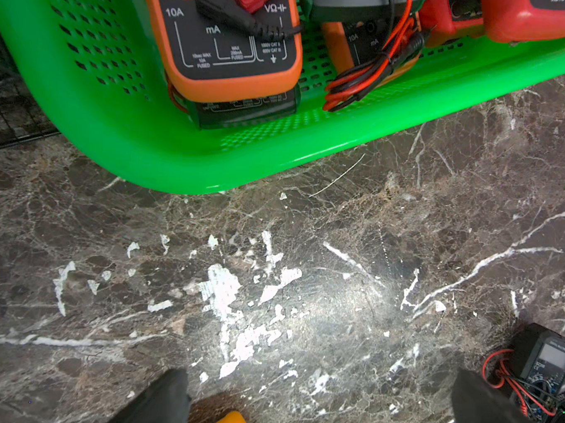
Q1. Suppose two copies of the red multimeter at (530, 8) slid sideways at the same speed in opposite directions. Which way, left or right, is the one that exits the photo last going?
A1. left

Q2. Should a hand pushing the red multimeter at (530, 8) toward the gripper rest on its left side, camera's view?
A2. no

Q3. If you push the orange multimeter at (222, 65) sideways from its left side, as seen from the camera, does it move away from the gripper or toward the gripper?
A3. toward the gripper

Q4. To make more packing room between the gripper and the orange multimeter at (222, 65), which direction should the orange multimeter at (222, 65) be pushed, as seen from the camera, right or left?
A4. left

